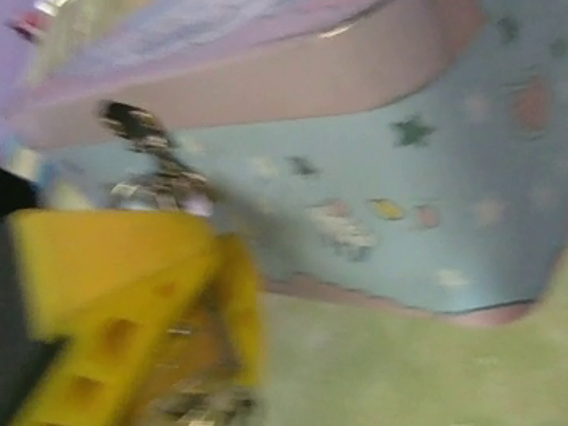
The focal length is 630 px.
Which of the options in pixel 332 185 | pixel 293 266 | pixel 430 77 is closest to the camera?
pixel 430 77

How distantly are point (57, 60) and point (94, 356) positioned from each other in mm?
551

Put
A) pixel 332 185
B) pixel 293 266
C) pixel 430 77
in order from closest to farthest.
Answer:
1. pixel 430 77
2. pixel 332 185
3. pixel 293 266

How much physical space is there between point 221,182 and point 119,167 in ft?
0.163

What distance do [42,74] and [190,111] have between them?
56.5 cm

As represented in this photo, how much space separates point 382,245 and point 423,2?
4.9cm

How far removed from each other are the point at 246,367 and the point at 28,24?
0.737m

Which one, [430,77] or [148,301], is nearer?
[430,77]

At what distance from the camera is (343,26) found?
0.092 meters

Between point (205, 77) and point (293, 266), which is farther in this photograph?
point (293, 266)

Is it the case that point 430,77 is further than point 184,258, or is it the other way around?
point 184,258

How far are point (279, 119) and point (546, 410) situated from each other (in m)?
0.125

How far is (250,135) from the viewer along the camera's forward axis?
0.415 feet

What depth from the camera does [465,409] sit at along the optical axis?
0.197 metres

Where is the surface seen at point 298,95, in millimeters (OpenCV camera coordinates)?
(3, -20, 107)

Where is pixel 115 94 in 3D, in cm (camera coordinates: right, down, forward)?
(-3.9, -2.8, 15.5)

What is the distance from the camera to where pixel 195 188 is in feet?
0.524

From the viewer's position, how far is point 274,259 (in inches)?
6.34

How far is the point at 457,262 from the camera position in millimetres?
115

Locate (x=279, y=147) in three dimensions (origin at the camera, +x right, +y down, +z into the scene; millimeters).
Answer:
(-1, -13, 123)

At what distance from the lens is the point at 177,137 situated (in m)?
0.149

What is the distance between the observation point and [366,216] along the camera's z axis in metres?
0.120

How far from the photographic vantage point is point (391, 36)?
9.2 centimetres
